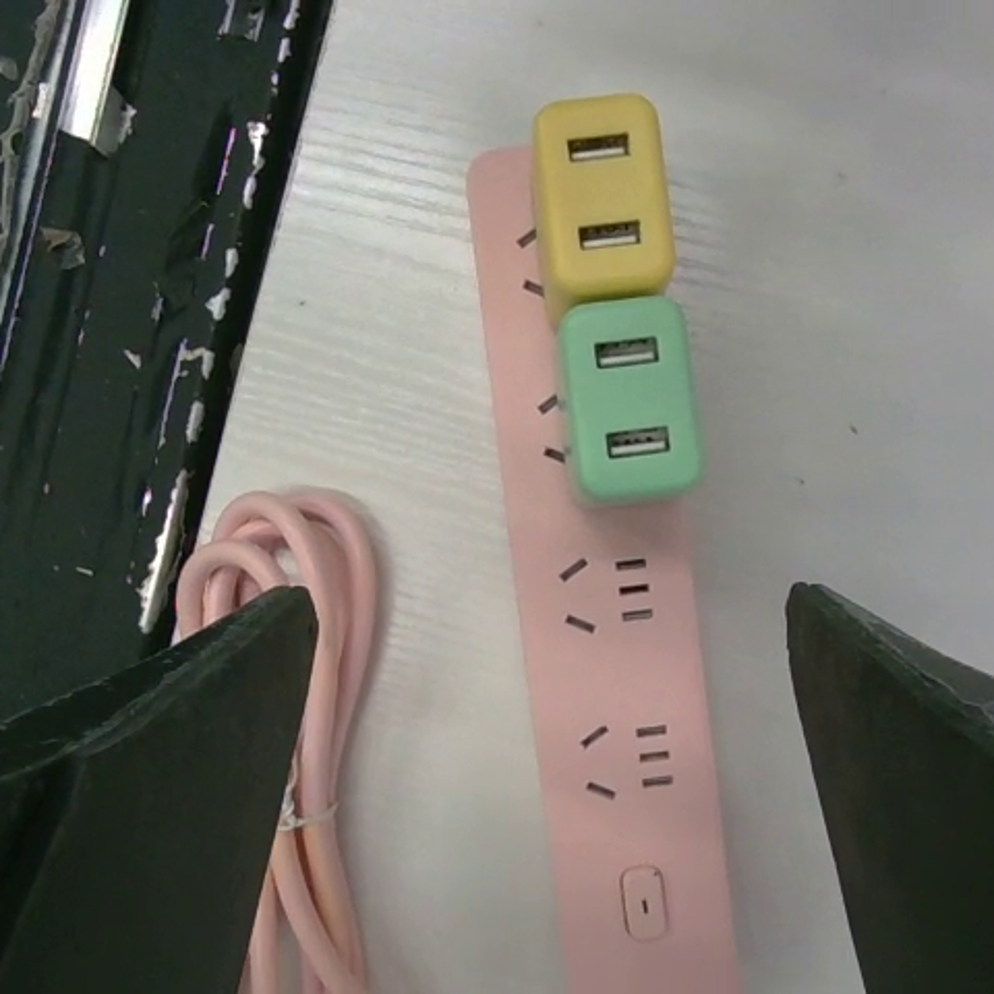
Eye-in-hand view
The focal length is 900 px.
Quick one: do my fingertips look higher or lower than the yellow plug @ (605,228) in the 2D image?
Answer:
lower
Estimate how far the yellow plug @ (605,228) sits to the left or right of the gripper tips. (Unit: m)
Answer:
right: 0.012
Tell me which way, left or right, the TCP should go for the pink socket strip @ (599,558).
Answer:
right
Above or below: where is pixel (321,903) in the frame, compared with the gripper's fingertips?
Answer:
below
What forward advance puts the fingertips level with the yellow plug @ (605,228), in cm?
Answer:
7.5
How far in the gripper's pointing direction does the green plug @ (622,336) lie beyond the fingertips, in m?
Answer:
0.055
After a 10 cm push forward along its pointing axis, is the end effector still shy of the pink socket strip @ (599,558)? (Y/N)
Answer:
N
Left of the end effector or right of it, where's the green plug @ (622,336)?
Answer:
right
